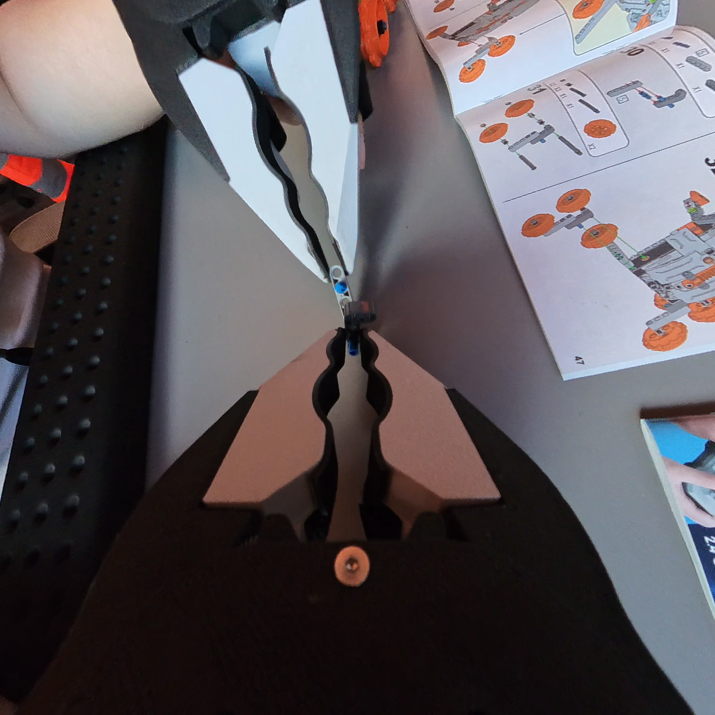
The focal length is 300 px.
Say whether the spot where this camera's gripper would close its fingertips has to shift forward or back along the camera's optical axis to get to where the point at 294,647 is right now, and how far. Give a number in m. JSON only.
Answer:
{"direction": "back", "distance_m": 0.111}

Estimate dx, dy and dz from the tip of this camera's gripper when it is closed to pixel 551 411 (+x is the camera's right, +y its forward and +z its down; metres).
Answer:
(0.087, -0.021, 0.037)

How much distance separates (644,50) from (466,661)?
0.287 metres

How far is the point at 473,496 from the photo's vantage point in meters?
0.065

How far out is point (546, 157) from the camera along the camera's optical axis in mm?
167

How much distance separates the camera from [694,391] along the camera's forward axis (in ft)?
0.394

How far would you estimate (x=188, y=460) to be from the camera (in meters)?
0.073

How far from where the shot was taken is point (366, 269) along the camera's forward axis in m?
0.184

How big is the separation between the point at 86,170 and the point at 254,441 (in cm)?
36.6

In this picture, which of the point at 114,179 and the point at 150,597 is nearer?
the point at 150,597

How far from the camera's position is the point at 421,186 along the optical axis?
0.191 meters

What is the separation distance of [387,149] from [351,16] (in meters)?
0.103

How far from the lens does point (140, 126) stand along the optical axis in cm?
27.1

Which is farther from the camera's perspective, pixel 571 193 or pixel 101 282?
pixel 101 282

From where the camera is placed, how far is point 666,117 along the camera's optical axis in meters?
0.154

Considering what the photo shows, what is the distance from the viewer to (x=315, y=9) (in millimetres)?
112

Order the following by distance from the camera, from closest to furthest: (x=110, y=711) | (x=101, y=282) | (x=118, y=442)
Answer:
(x=110, y=711) → (x=118, y=442) → (x=101, y=282)

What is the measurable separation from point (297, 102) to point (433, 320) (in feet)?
0.375

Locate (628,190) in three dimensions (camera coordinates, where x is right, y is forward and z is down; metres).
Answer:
(0.136, 0.151, -0.084)

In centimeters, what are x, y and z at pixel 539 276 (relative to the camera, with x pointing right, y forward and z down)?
(9.2, 15.2, -4.1)

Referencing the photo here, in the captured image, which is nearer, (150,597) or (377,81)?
(150,597)

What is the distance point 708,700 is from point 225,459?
0.549 ft

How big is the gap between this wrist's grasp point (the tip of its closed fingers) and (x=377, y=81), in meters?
0.219

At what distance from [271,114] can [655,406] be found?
0.216 metres

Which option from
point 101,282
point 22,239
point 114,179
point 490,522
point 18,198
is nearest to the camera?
point 490,522

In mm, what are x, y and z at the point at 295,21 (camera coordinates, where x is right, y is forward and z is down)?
(-23, 114, -127)

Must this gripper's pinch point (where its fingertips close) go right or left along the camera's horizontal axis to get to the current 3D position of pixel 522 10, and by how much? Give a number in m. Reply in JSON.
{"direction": "right", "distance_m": 0.108}
